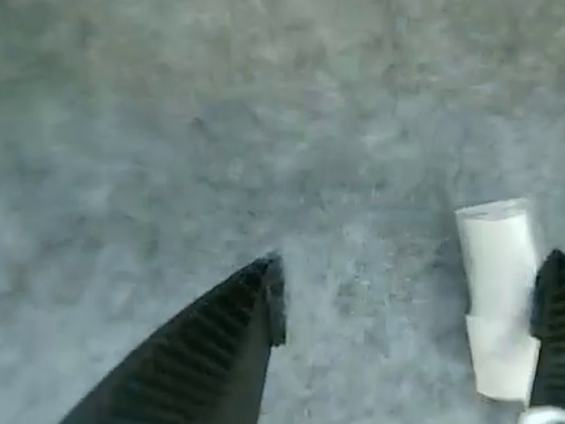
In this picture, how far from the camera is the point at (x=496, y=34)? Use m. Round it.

0.14 meters.

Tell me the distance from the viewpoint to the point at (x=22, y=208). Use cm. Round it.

15 centimeters.

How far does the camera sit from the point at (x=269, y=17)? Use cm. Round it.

14 centimeters.

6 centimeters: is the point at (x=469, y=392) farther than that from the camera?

Yes.

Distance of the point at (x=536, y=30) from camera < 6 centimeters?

No.

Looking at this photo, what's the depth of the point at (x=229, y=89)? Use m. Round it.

0.14 meters.

